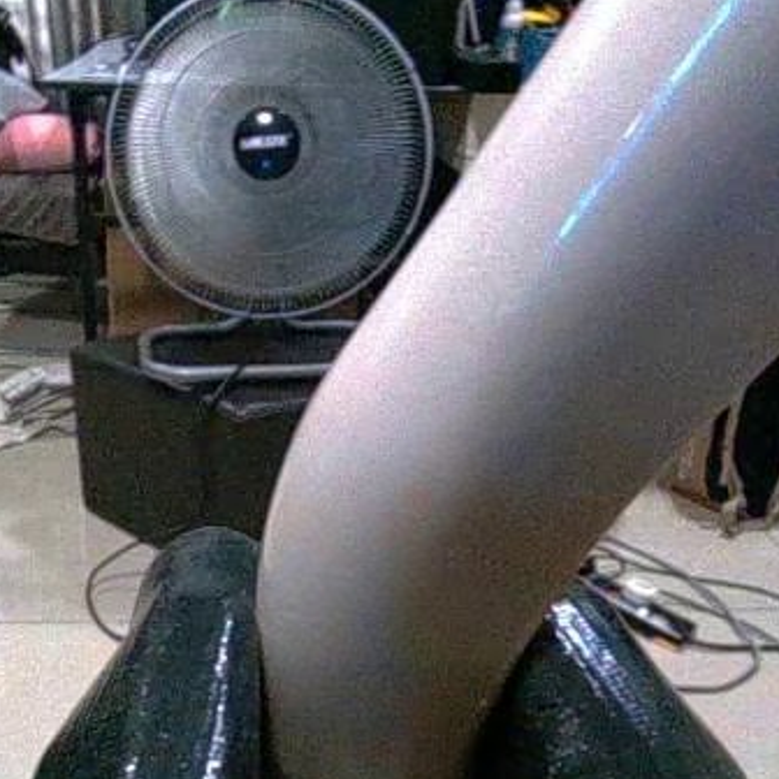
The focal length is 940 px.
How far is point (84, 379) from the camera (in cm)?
141.3
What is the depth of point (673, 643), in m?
1.30
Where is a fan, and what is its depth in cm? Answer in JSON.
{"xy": [265, 147], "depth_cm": 121.1}
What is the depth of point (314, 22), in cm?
120.4
